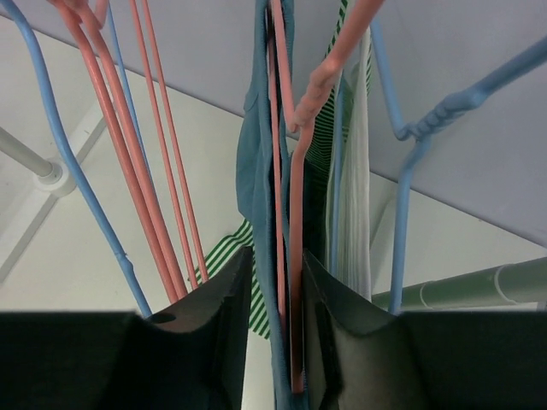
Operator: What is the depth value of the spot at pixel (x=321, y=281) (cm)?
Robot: approximately 9.9 cm
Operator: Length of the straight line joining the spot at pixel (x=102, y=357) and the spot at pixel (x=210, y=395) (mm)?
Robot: approximately 45 mm
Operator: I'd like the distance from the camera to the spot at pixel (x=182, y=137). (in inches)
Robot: approximately 22.7 in
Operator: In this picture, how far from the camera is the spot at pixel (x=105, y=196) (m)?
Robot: approximately 0.538 m
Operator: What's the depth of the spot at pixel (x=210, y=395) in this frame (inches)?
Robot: approximately 2.7 in
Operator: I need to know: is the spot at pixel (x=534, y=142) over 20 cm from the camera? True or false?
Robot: true
